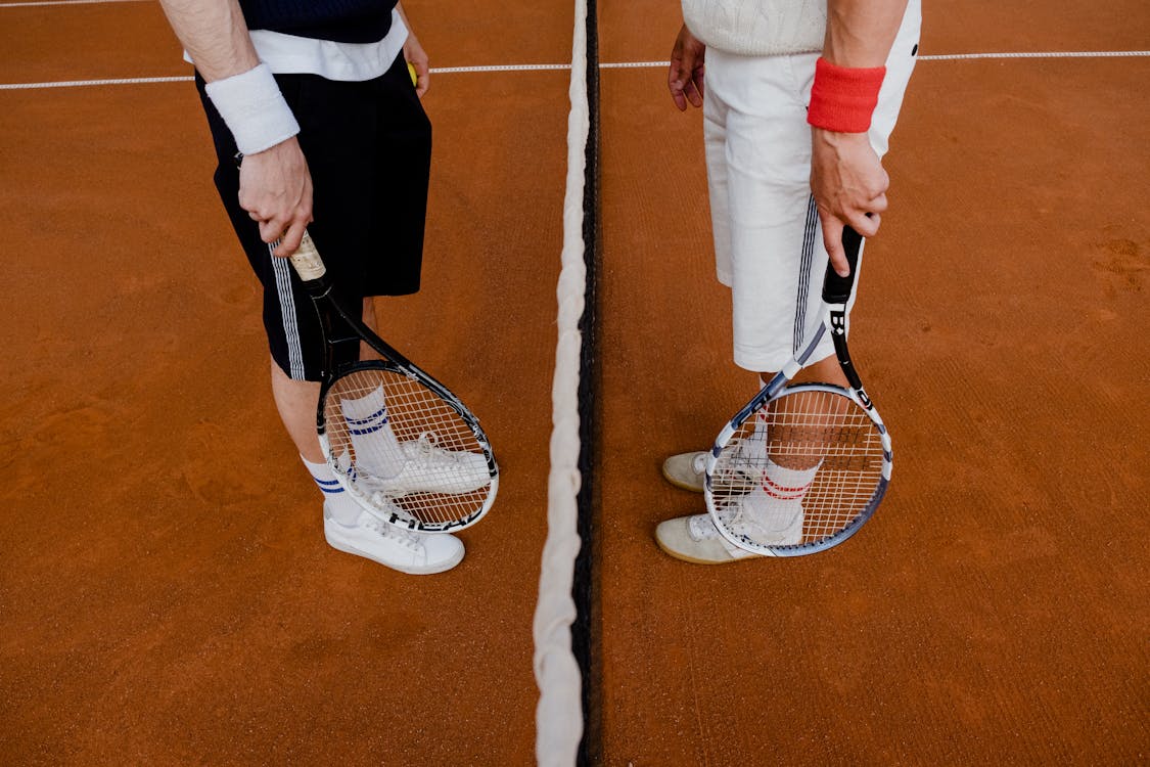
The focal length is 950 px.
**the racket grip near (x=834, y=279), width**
~0.04 m

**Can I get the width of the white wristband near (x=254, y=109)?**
~0.08 m

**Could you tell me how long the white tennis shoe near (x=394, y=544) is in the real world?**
~0.26 m

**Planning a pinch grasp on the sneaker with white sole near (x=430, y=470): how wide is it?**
~0.11 m

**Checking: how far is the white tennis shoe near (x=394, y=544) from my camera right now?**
~1.76 m

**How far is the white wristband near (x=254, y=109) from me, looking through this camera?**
~1.19 m

